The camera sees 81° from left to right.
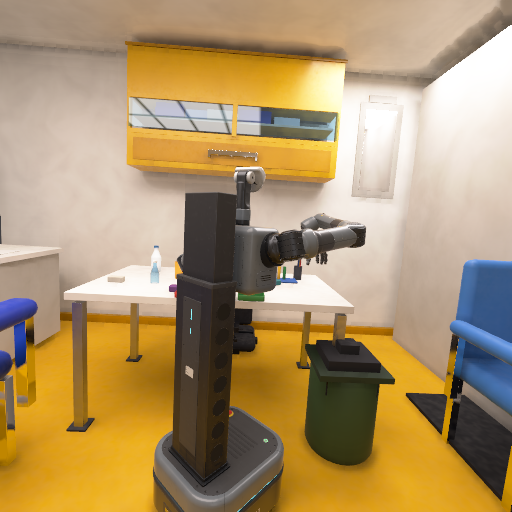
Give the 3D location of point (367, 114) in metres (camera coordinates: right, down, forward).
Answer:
(1.125, -1.428, 2.987)

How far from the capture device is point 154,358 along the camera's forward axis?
242.7 centimetres

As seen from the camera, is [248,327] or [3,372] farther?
[248,327]

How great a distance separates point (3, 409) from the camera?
1312 mm

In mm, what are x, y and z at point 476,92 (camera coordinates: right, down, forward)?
(1613, -1196, 2166)

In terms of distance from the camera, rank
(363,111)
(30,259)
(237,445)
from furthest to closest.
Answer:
(363,111)
(30,259)
(237,445)

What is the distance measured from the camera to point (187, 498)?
99.9 cm

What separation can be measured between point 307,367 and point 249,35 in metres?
2.791

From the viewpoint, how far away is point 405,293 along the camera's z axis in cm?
295.7

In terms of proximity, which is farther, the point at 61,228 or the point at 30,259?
the point at 61,228

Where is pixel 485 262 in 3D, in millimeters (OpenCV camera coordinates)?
(1199, 34, 1547)

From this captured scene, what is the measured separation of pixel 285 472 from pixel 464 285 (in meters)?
1.315

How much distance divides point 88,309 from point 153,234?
1.077 metres

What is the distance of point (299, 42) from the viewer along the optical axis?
2529 mm

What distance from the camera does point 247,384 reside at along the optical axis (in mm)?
2129

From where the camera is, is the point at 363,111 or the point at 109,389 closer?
the point at 109,389

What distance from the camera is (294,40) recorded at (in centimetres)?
250.5

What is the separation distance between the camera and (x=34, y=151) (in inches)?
116.23

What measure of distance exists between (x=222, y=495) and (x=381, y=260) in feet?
9.053

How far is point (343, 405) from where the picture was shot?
4.664 ft

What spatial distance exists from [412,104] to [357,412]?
3.005m

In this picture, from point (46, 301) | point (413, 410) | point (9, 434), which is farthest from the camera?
point (46, 301)

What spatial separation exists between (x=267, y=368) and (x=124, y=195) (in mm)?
2196
